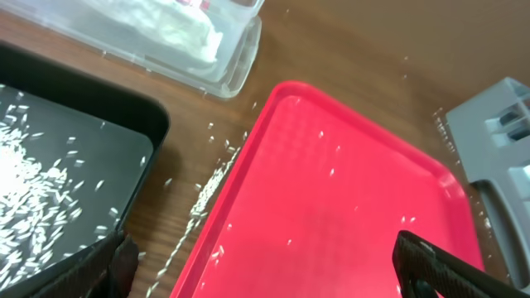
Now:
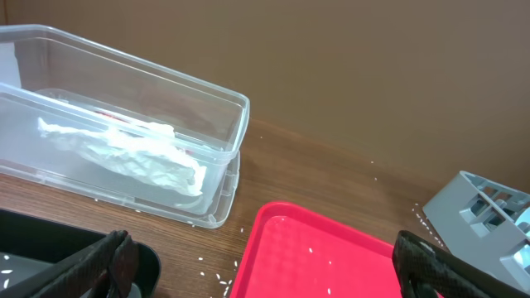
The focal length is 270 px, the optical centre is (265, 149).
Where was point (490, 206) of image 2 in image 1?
[522, 118]
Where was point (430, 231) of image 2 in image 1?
[446, 136]
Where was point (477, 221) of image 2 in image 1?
[501, 131]
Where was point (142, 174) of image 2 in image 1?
[150, 25]
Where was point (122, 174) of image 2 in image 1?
[129, 24]
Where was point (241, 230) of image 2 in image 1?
[254, 104]
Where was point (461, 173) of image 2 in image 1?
[506, 80]
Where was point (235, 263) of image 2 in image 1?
[245, 133]
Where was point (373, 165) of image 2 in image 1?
[406, 62]
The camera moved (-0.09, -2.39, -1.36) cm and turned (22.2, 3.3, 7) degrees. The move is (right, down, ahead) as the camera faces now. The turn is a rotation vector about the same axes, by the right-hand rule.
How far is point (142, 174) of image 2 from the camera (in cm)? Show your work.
Match in image 1: (150, 25)
Lens distortion: small
With the camera's turn undone = (150, 25) rotated by (-22.2, -3.3, -7) degrees = (134, 150)
Disparity in y = 150 − 174 = -24 px
Pixels from centre = 150 − 149 = 1 px
Depth = (focal length × move down − pixels from centre × move ahead) / disparity = (270 × (-2.39) − 1 × (-1.36)) / (-24) = (-645.3 − (-1.36)) / (-24) = -643.94 / (-24) = 26.8 cm
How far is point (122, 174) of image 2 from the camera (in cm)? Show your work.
Match in image 1: (129, 24)
Lens distortion: small
With the camera's turn undone = (129, 24) rotated by (-22.2, -3.3, -7) degrees = (114, 151)
Disparity in y = 151 − 174 = -23 px
Pixels from centre = 151 − 149 = 2 px
Depth = (focal length × move down − pixels from centre × move ahead) / disparity = (270 × (-2.39) − 2 × (-1.36)) / (-23) = (-645.3 − (-2.72)) / (-23) = -642.58 / (-23) = 27.9 cm
